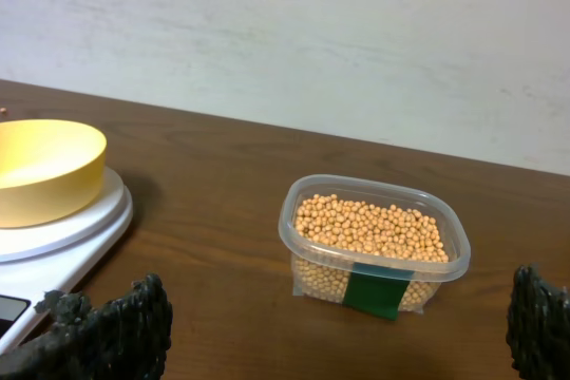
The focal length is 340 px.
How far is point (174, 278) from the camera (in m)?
0.299
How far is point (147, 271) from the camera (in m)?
0.300
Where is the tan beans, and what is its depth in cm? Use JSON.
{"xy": [369, 229], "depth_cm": 31.1}
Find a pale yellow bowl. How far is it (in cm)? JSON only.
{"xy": [41, 168], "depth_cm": 31.4}
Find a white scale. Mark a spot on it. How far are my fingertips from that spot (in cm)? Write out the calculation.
Where the fingertips would meet: at (331, 313), depth ≈ 9.5 cm
White scale: at (56, 238), depth ≈ 26.8 cm
Ahead = object depth - fingertip depth = 26.8 - 9.5 = 17.3 cm
Right of the fingertips ≈ -21.8 cm
Down from the fingertips ≈ 0.5 cm
Distance = √(ahead² + right² + down²) = √(17.3² + (-21.8)² + 0.5²) = 27.8 cm
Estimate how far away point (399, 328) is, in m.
0.288
